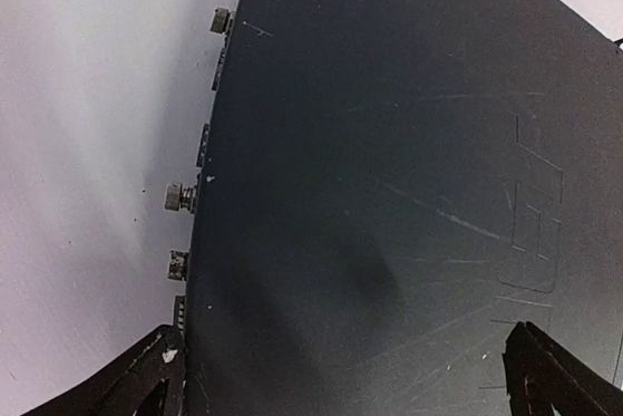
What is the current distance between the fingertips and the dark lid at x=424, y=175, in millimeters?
Distance is 70 millimeters.

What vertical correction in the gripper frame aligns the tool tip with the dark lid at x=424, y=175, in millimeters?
Shift 23 millimeters up.

